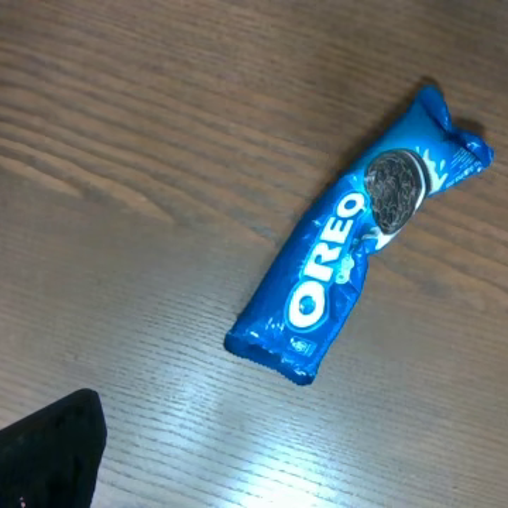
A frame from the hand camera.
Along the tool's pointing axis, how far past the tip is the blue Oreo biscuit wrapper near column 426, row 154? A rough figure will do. 19 cm
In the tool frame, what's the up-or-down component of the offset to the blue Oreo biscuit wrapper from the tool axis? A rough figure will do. 1 cm up
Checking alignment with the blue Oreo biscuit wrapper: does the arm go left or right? right
